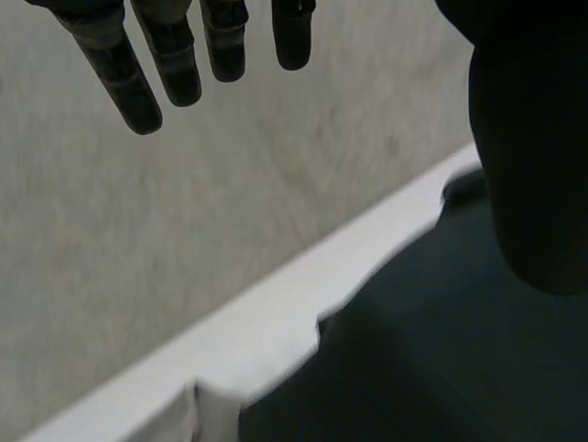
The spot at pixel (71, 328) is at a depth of fifty-three centimetres.
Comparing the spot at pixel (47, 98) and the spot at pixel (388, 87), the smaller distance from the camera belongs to the spot at pixel (47, 98).
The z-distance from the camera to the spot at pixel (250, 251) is sixty-one centimetres.
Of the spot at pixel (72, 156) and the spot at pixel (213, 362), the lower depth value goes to the spot at pixel (213, 362).
